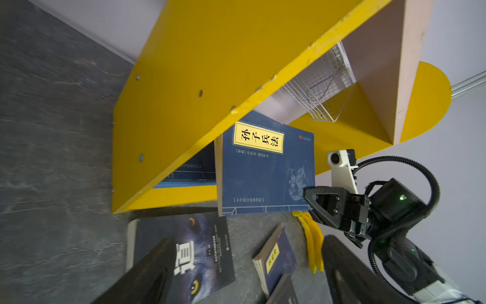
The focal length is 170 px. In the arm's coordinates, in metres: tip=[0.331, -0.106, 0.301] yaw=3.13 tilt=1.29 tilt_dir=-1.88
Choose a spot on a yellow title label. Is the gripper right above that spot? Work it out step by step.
Yellow title label: at (252, 136)
Where the gripper would land: (101, 284)
Gap right in the picture ≈ 0.057 m
Gap up in the picture ≈ 0.148 m
Picture right, in the arm's axes = (cos(yaw), sin(yaw)) = (cos(3.13), sin(3.13)) = (-1.000, 0.012)
Picture up, in the arm's axes = (-sin(yaw), cos(yaw)) = (-0.012, -1.000)
Move = gap right * picture right + gap up * picture up = 0.057 * (-1.000, 0.012) + 0.148 * (-0.012, -1.000) = (-0.059, -0.147) m
New position = tip + move = (0.331, -0.106) + (-0.059, -0.147) = (0.272, -0.253) m
Distance to move = sqrt((-0.059)^2 + (-0.147)^2) = 0.158 m
Lined up (within 0.02 m)? 0.158 >= 0.02, so no
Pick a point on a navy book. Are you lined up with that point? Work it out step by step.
Navy book: at (264, 151)
Where the gripper would land: (101, 284)
Gap right in the picture ≈ 0.083 m
Gap up in the picture ≈ 0.139 m
Picture right, in the arm's axes = (cos(yaw), sin(yaw)) = (cos(3.13), sin(3.13)) = (-1.000, 0.012)
Picture up, in the arm's axes = (-sin(yaw), cos(yaw)) = (-0.012, -1.000)
Move = gap right * picture right + gap up * picture up = 0.083 * (-1.000, 0.012) + 0.139 * (-0.012, -1.000) = (-0.085, -0.138) m
New position = tip + move = (0.331, -0.106) + (-0.085, -0.138) = (0.246, -0.244) m
Distance to move = sqrt((-0.085)^2 + (-0.138)^2) = 0.162 m
Lined up (within 0.02 m)? 0.162 >= 0.02, so no
